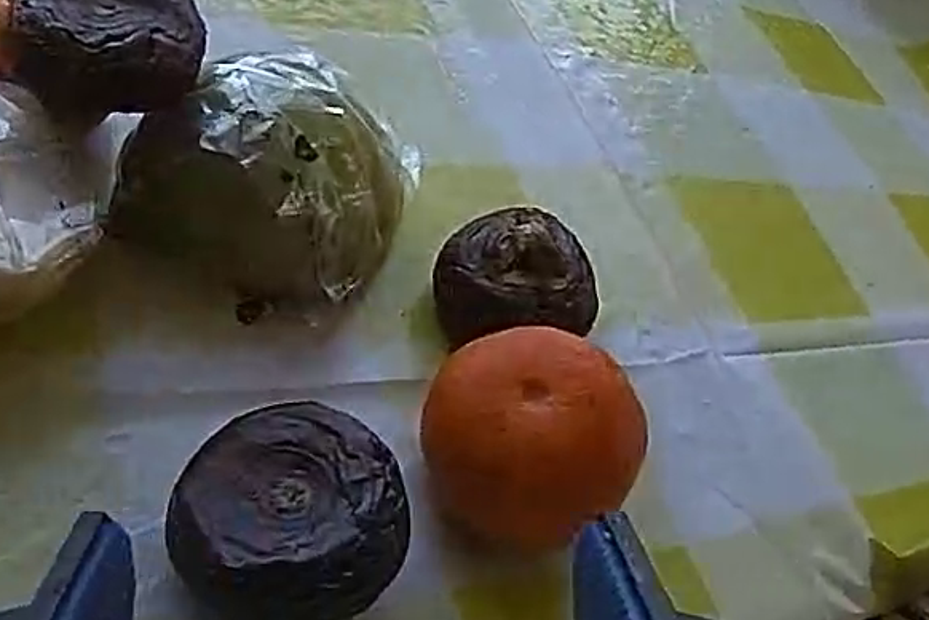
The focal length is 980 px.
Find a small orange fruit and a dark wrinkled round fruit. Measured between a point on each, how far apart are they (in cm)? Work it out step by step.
Small orange fruit: at (533, 427), depth ≈ 16.6 cm
Dark wrinkled round fruit: at (286, 520), depth ≈ 14.9 cm
Offset across the image ≈ 4.3 cm
Depth offset = 16.6 - 14.9 = 1.7 cm
Distance = sqrt(offset across the image^2 + depth offset^2) = sqrt(4.3^2 + 1.7^2) = 4.6 cm
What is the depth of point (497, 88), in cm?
28.3
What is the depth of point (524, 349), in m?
0.175
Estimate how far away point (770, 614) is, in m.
0.191
